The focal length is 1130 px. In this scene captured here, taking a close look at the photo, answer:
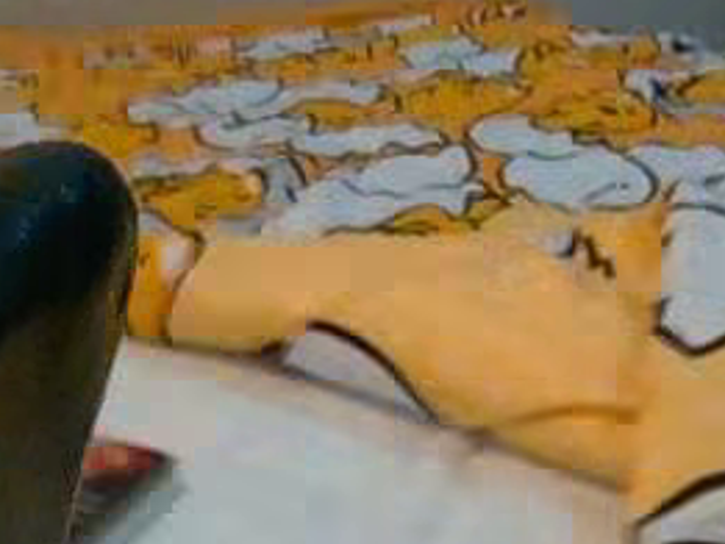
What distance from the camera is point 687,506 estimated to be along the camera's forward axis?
37.1 centimetres

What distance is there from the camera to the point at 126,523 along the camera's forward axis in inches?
17.78

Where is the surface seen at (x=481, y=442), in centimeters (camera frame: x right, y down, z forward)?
(5.1, 7.3, 48.9)

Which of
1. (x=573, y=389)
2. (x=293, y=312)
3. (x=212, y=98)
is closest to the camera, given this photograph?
(x=573, y=389)

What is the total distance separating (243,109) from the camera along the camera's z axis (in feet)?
3.322

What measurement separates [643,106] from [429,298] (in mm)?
484

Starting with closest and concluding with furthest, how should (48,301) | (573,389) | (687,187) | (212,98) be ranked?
(48,301), (573,389), (687,187), (212,98)

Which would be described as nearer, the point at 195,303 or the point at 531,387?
the point at 531,387

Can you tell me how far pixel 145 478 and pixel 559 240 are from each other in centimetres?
26.8

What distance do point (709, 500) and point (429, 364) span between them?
0.155 meters

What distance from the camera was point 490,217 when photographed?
72.6 cm

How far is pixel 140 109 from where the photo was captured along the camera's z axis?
40.34 inches

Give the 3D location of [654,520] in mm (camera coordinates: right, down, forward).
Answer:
(96, 81, 377)

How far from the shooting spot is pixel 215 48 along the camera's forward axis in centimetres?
126.0

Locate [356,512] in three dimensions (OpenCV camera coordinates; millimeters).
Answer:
(-2, 94, 455)

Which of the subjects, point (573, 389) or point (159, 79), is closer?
point (573, 389)

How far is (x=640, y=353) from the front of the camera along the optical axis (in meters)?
0.459

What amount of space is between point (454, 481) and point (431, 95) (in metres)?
0.605

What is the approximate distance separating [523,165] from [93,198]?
74.3 cm

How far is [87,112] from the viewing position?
3.349 feet

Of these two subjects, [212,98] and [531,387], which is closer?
[531,387]

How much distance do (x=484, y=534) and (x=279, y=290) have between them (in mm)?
175

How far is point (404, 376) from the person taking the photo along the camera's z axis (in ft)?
1.649
